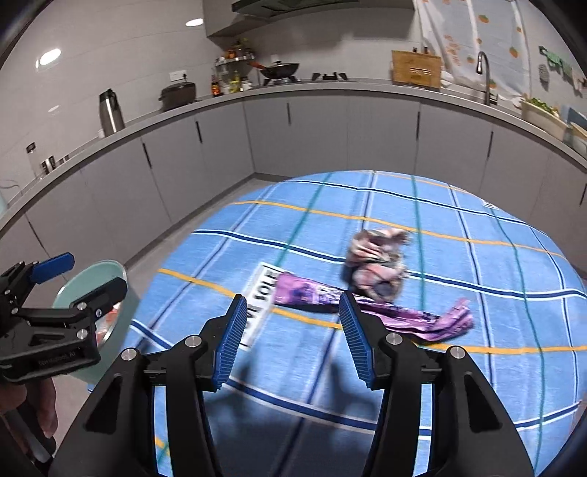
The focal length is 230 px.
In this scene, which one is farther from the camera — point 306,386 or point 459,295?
point 459,295

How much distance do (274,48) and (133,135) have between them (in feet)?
5.005

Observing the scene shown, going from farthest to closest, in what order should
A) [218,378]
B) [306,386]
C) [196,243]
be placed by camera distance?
1. [196,243]
2. [306,386]
3. [218,378]

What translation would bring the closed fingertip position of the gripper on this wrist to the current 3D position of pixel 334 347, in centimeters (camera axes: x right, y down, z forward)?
(3.5, 5.0, 3.8)

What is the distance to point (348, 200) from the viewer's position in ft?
1.079

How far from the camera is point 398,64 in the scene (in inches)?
42.23

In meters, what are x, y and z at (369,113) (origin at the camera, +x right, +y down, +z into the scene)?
(0.444, -0.720, 1.078)

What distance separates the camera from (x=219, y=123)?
138.9 cm

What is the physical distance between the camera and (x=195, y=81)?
61.33 inches

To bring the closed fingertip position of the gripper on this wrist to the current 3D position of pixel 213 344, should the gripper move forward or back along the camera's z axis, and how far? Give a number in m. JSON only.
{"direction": "back", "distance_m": 0.052}

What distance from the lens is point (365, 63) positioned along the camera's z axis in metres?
1.278

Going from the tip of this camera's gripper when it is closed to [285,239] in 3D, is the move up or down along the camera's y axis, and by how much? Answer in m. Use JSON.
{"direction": "up", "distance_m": 0.039}

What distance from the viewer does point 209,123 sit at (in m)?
1.316

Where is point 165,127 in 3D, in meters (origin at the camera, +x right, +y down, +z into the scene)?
(-0.734, -0.662, 1.062)

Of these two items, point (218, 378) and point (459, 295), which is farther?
point (459, 295)

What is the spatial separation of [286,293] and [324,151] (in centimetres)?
137.2

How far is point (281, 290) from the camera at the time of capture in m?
0.209

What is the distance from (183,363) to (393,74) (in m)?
1.817

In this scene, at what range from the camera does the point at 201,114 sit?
1.237 meters

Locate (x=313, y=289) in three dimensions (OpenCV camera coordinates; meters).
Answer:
(0.021, 0.043, 0.197)

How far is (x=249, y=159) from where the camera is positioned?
175.4 centimetres

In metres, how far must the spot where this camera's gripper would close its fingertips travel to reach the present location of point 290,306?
0.079

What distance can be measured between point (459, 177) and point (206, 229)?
1306mm

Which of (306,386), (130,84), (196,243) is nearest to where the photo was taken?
(306,386)

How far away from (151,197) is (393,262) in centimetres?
136.6

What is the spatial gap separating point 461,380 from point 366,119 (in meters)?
1.349

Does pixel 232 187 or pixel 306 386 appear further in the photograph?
pixel 232 187
